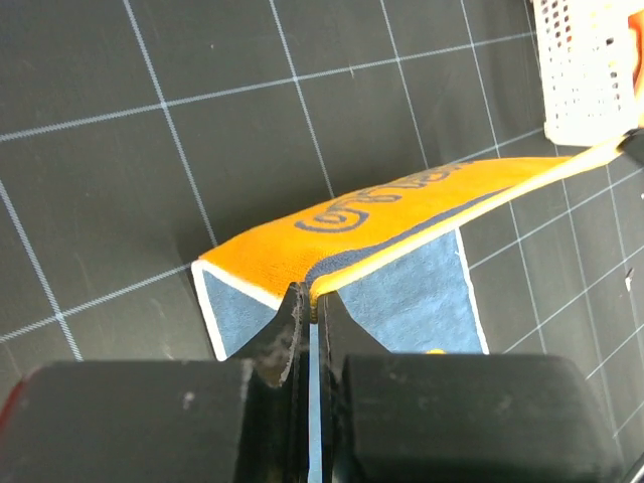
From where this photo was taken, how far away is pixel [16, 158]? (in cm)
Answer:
23.0
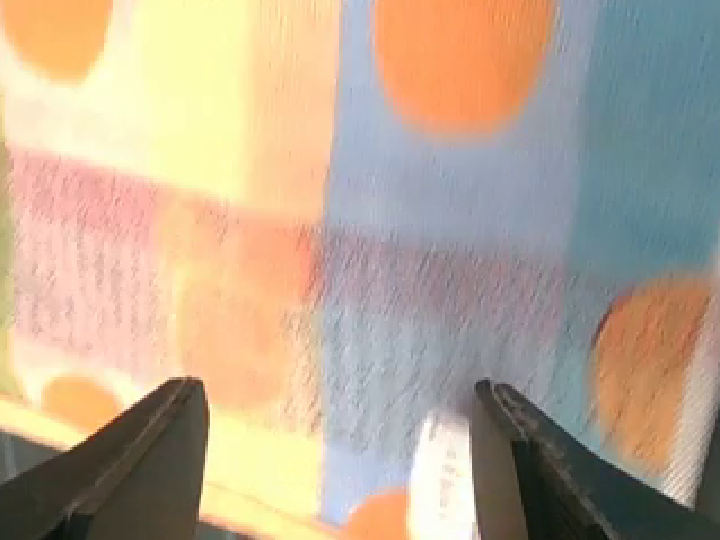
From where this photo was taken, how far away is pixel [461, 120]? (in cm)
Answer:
19.0
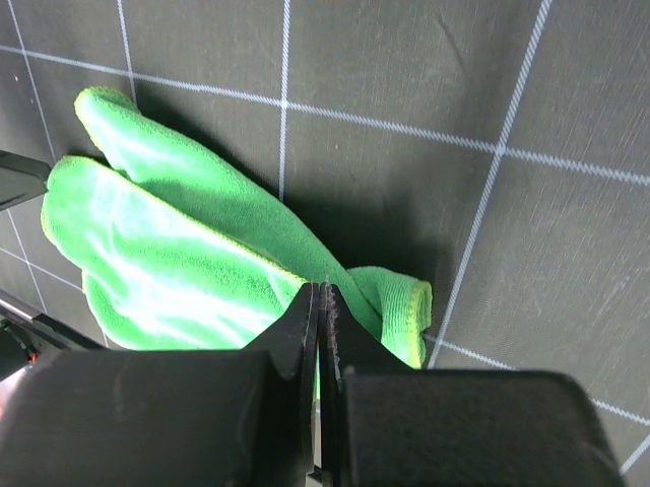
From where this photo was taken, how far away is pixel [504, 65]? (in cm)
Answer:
14.9
